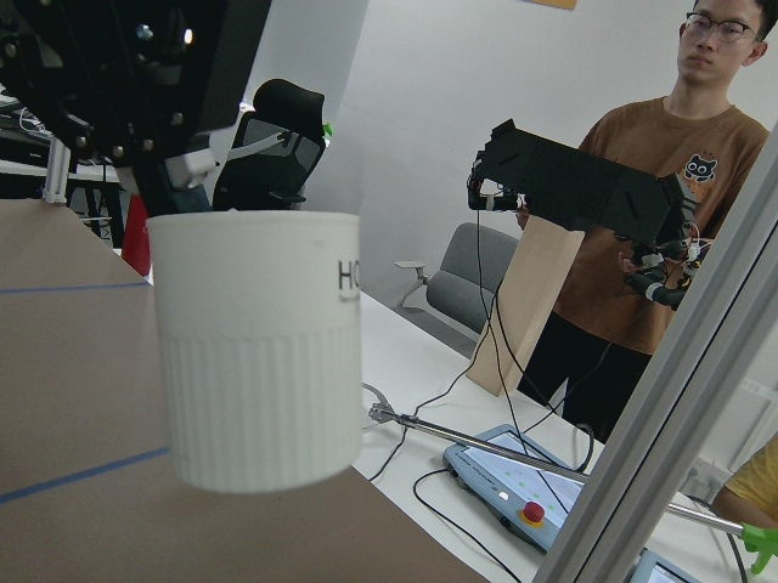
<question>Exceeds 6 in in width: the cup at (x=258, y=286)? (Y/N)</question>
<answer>N.</answer>
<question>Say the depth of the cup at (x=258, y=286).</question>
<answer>It's 20.9 cm away.</answer>
